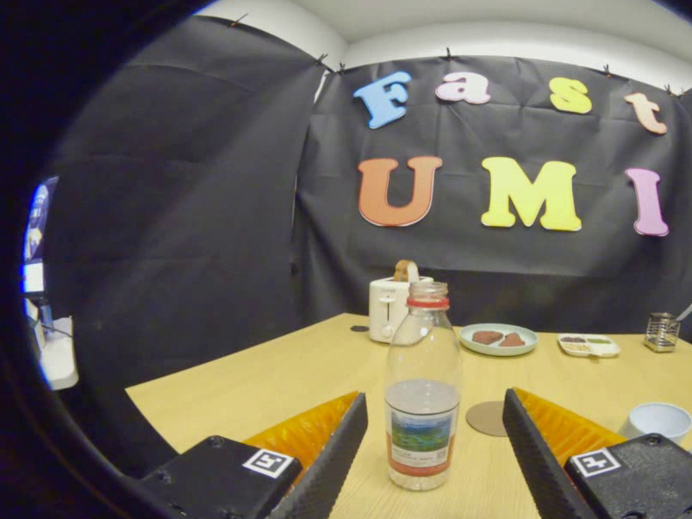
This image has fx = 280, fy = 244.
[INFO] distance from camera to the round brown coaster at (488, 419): 26.9 cm
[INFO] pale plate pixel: (499, 339)
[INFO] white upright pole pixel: Not in view
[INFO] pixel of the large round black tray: Not visible
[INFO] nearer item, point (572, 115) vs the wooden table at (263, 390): The wooden table at (263, 390)
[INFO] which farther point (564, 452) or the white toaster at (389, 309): The white toaster at (389, 309)
